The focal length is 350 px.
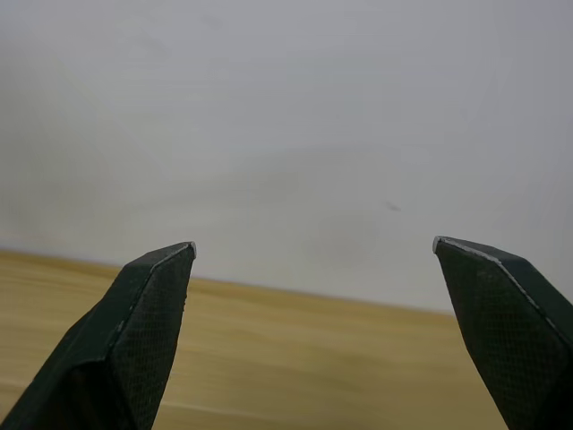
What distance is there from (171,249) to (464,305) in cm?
7.7

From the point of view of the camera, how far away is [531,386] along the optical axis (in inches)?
2.50

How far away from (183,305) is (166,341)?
0.053ft

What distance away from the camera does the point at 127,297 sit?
0.217 ft

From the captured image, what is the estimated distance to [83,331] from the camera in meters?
0.059

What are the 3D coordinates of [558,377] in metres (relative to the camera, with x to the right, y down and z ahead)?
(0.046, 0.027, 0.059)

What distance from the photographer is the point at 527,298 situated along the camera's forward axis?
0.212ft

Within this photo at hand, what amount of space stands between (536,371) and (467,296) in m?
0.024

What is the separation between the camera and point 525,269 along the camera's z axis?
7.2cm

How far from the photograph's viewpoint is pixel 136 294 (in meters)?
0.067

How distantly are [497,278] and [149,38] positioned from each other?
0.683ft

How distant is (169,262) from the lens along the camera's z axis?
83 millimetres

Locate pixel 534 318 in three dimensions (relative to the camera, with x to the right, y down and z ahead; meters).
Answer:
(0.045, 0.018, 0.063)

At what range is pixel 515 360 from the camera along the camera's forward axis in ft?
0.221

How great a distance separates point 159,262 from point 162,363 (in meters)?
0.022

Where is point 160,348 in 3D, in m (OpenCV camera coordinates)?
(-0.027, 0.028, 0.075)

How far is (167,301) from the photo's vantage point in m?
0.081
